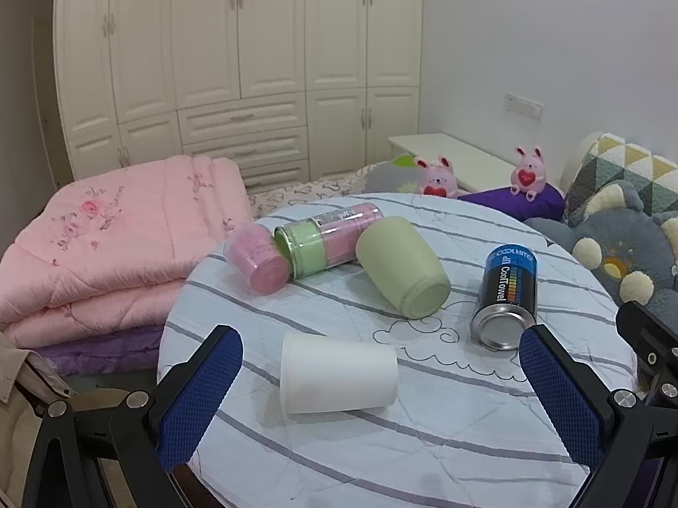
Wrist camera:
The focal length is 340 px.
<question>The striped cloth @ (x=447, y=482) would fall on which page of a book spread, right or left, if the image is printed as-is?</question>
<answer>Right.</answer>
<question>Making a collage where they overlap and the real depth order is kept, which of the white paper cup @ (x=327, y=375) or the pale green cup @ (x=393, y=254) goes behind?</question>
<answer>The pale green cup.</answer>
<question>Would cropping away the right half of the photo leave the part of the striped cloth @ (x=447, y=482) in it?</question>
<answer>No.</answer>
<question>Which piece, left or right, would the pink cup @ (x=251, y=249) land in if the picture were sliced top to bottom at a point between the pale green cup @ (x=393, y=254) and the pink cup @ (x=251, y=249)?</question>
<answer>Left.</answer>
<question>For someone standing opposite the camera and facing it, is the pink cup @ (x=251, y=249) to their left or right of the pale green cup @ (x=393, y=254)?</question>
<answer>Right.</answer>
